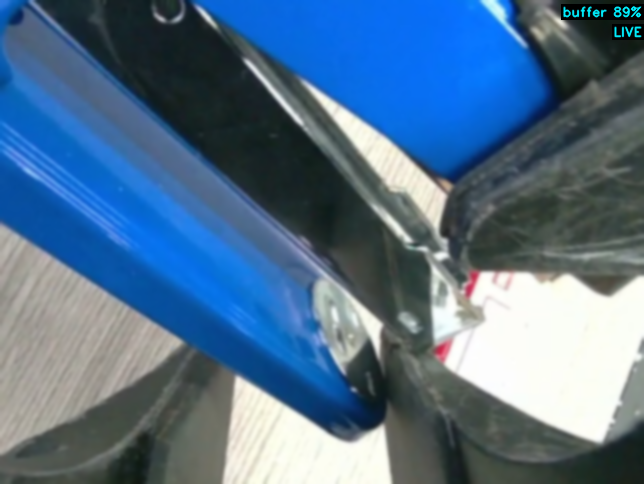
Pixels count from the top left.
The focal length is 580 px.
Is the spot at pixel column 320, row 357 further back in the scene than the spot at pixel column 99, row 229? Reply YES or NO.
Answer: YES
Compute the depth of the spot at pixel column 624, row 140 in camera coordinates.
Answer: 6.7 cm, roughly.
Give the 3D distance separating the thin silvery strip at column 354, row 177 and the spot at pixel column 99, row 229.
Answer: That's roughly 4.0 cm.
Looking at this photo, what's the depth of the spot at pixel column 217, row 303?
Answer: 8.3 cm or so.
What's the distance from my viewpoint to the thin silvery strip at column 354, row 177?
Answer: Estimated at 9.4 cm.
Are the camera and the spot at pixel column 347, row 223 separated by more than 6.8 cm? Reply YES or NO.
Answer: YES
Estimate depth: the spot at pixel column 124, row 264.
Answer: Roughly 7.6 cm from the viewpoint.
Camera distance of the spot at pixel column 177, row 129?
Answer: 8.4 cm, roughly.
